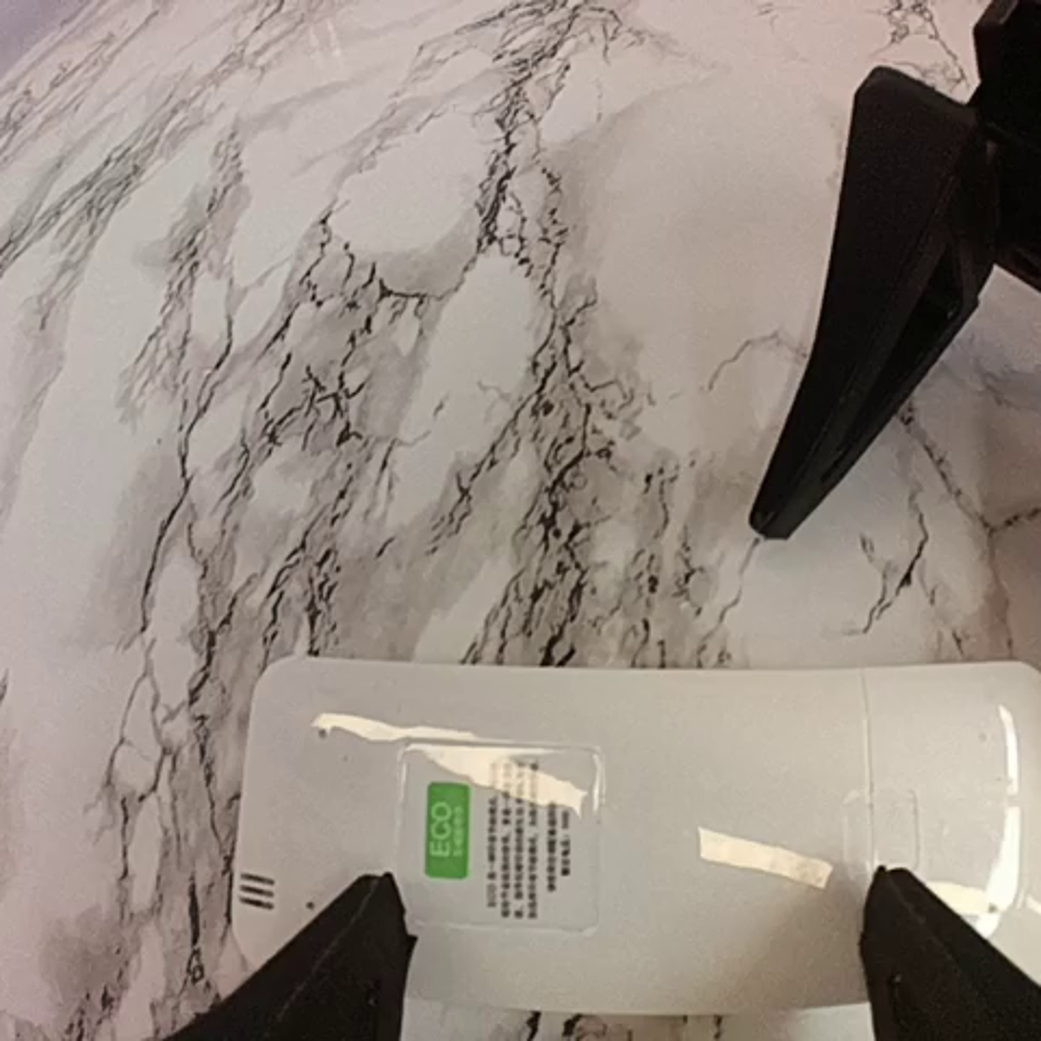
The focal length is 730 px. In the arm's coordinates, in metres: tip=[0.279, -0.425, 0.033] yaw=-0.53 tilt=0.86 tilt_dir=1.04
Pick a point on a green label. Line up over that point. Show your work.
Green label: pixel (447, 801)
Going straight down, the gripper lands at: (635, 914)
Error right in the image: about -0.028 m
Error up in the image: about 0.017 m
Image right, in the arm's axes = (cos(yaw), sin(yaw)) = (cos(-0.53), sin(-0.53)) = (0.863, -0.506)
Image up, in the arm's axes = (-sin(yaw), cos(yaw)) = (0.506, 0.863)
Move = error right * image right + error up * image up = -0.028 * (0.863, -0.506) + 0.017 * (0.506, 0.863) = (-0.016, 0.029) m
Target = tip + move = (0.279, -0.425) + (-0.016, 0.029) = (0.263, -0.396) m
Length of the move = sqrt((-0.016)^2 + 0.029^2) = 0.033 m
Lined up already (within 0.02 m)? 0.033 >= 0.02, so no
